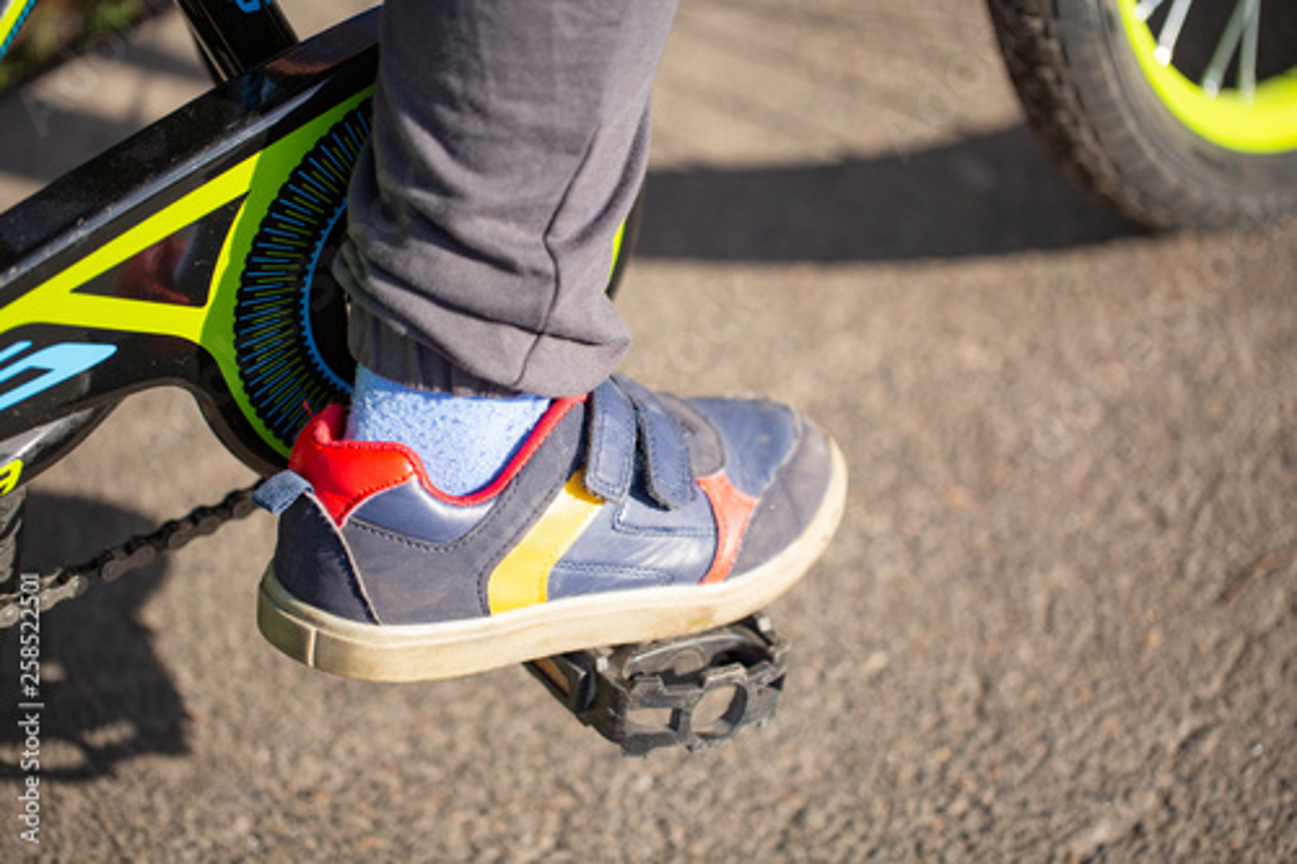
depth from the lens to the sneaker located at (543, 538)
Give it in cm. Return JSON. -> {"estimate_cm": 61.1}
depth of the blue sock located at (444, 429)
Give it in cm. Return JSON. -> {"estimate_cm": 59.9}
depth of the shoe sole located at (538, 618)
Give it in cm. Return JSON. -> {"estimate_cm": 62.2}
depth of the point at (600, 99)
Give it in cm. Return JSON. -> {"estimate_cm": 53.7}
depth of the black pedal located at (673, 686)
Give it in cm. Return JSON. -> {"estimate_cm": 62.9}
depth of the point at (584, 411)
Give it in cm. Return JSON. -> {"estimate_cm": 61.5}
